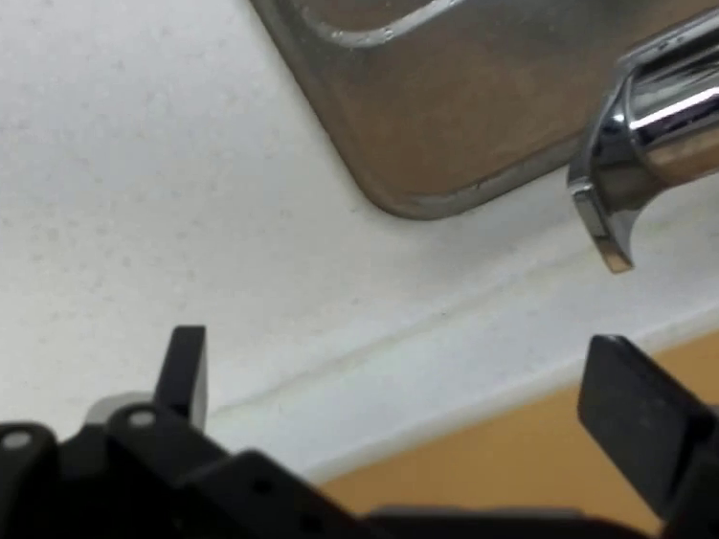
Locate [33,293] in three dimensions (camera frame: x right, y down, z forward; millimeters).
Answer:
(-147, 11, 301)

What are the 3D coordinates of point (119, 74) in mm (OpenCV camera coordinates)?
(-87, -71, 247)

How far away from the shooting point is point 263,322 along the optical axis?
0.335 m

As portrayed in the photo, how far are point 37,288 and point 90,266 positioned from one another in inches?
1.09

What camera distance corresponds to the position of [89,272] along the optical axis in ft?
0.980

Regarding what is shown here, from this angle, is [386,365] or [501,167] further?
[386,365]

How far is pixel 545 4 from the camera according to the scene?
278mm

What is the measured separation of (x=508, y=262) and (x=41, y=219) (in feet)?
0.684

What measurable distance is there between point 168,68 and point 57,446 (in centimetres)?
17.8

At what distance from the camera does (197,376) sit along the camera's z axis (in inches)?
5.01

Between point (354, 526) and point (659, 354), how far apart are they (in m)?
0.253

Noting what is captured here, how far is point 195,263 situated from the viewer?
0.306 meters

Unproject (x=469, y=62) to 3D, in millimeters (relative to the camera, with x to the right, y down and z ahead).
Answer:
(42, -81, 285)

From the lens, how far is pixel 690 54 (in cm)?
22.5

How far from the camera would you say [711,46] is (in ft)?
0.732

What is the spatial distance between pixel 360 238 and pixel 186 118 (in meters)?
0.095

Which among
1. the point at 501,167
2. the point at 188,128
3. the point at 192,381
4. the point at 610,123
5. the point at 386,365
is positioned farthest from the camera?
the point at 386,365

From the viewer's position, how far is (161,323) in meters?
0.324

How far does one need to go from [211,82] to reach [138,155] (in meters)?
0.042

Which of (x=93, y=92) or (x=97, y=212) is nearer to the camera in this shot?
(x=93, y=92)

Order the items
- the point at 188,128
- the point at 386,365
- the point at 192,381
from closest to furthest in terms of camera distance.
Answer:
the point at 192,381 < the point at 188,128 < the point at 386,365

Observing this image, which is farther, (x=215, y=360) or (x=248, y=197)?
(x=215, y=360)

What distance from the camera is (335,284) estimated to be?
0.328m
